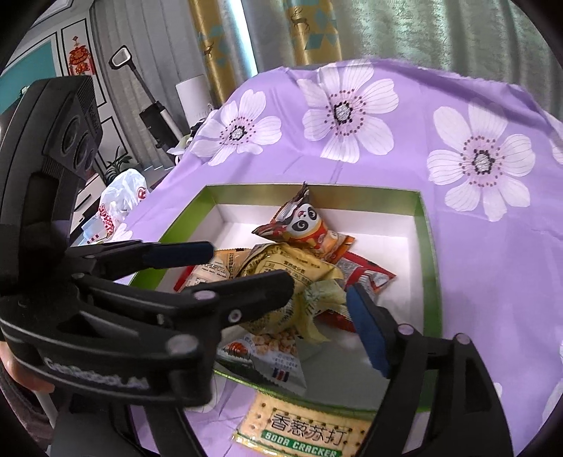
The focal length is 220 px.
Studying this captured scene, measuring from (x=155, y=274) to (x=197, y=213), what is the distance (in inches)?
3.97

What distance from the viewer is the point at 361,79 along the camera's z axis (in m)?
0.33

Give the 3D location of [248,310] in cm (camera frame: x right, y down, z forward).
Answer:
(-1.3, 3.0, 7.5)

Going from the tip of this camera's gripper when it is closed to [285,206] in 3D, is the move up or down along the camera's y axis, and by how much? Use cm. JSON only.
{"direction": "up", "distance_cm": 6.1}

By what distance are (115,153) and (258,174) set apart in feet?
7.36

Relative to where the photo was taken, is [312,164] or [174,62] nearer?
[312,164]

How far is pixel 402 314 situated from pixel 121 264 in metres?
0.23

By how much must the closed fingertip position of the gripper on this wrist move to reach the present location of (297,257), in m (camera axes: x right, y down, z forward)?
(0.008, -0.019, 0.004)

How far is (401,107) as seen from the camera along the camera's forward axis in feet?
1.03

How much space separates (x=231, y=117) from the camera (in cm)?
53.9

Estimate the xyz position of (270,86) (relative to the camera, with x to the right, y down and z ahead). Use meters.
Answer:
(-0.031, -0.356, 0.450)

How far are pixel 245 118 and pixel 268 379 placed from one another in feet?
1.88

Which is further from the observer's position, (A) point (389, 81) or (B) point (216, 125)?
(B) point (216, 125)

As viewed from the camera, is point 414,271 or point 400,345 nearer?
point 400,345

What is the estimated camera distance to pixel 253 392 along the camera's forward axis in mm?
149

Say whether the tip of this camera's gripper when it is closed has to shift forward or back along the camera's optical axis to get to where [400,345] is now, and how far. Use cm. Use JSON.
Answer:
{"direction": "back", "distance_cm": 6.1}

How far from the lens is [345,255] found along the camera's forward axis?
0.757ft

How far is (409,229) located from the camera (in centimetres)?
21.9

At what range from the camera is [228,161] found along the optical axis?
1.496ft

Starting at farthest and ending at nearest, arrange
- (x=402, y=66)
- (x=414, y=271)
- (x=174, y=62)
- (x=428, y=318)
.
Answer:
1. (x=174, y=62)
2. (x=402, y=66)
3. (x=414, y=271)
4. (x=428, y=318)

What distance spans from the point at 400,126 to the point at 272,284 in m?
0.40

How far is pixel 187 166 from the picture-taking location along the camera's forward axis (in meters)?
0.48

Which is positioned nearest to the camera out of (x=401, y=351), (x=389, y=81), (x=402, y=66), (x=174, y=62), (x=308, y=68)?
(x=401, y=351)

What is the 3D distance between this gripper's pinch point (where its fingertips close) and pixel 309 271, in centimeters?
1.8

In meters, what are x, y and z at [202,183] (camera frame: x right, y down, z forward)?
(-0.168, -0.096, 0.421)

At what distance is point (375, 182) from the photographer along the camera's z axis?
333 mm

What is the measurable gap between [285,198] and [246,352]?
0.571 feet
